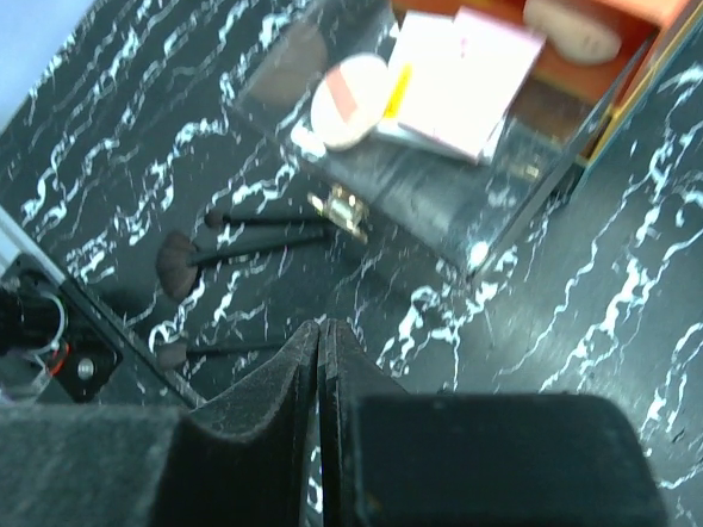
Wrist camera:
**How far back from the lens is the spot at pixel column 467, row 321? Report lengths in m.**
Its depth is about 0.40 meters.

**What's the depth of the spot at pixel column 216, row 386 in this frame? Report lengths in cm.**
It's about 45 centimeters away.

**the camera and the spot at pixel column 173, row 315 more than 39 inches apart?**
no

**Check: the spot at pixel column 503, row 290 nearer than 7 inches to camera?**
no

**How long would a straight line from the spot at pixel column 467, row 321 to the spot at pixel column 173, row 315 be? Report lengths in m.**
My estimate is 0.29 meters.

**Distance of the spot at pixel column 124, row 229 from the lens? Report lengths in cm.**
Its depth is about 52 centimeters.

